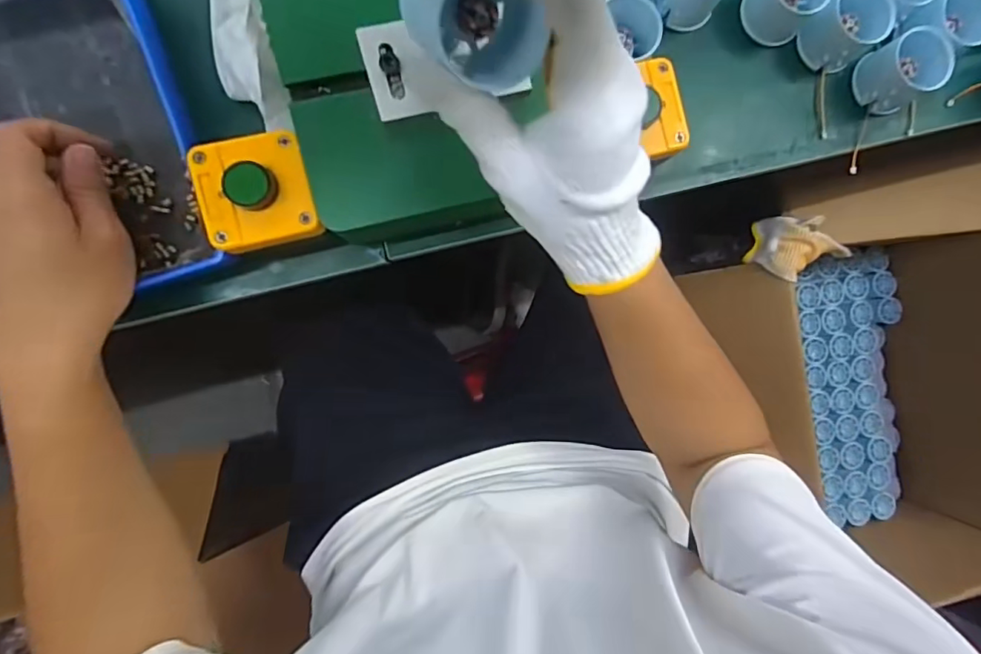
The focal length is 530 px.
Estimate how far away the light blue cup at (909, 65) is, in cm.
44.8
